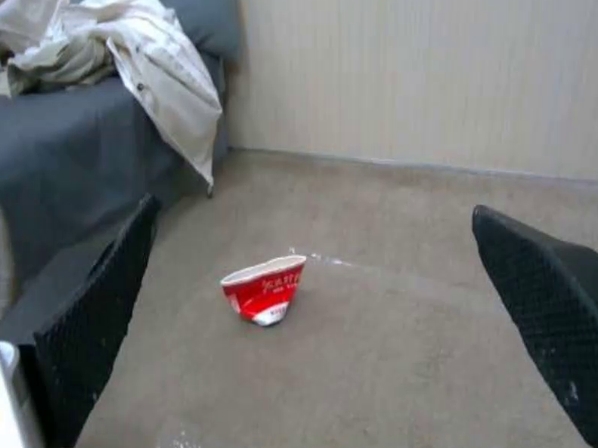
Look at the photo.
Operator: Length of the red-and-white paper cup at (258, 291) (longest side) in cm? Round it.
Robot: It measures roughly 13 centimetres.
